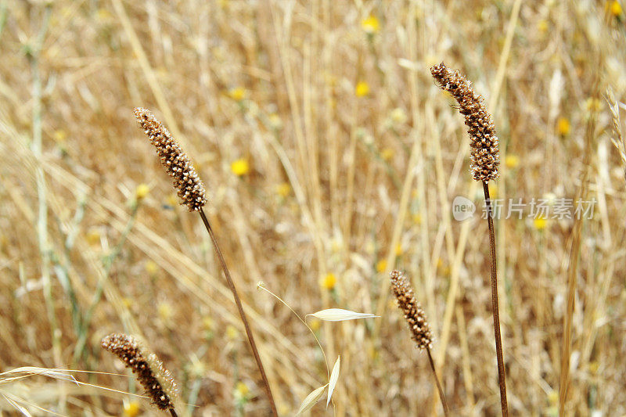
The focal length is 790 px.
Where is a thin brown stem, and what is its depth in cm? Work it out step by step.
Location: (241, 312)
Opposite edges: (200, 207), (277, 415)
Apparent size = sqrt((277 - 200)^2 + (415 - 207)^2) = 222 px
True size: about 9.5 cm
Distance from the camera = focal length * true size / apparent size = 790 * 9.5 / 222 = 33.8 cm
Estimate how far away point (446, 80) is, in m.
0.31
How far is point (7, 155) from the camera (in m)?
0.48
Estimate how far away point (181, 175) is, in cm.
32.0
